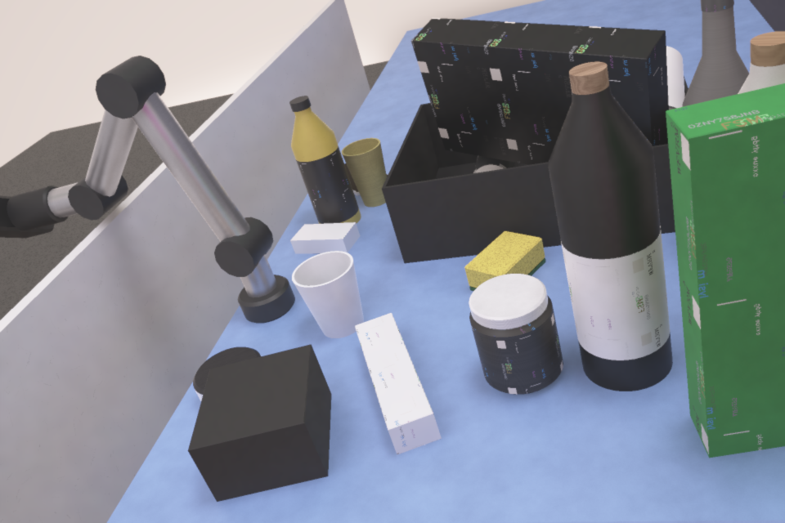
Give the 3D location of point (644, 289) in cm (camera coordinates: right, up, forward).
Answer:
(22.5, -2.5, 64.9)

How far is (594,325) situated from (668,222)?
29.7 centimetres

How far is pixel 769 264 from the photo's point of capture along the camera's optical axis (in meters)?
0.517

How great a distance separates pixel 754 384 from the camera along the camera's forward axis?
574 mm

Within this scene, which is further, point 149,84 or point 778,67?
point 149,84

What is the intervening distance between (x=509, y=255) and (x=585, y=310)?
23.0 centimetres

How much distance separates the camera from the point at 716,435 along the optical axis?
604 millimetres

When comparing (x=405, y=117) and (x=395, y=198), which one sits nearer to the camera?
(x=395, y=198)

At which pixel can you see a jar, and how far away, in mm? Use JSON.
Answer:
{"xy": [516, 333], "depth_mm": 697}

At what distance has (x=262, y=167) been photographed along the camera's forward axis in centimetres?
153.5

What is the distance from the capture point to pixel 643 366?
69.1 centimetres

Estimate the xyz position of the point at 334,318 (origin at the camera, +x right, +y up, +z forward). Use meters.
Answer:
(-0.072, -0.070, 0.892)

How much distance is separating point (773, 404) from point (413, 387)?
32.5 centimetres

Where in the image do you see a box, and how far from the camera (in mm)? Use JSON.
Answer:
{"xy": [263, 424], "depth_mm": 693}

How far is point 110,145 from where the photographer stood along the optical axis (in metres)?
0.932

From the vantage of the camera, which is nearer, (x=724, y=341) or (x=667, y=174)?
(x=724, y=341)

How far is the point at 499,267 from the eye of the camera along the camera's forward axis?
88.4 centimetres

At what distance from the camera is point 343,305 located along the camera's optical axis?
88.5 centimetres

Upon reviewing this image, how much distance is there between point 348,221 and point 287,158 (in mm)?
552
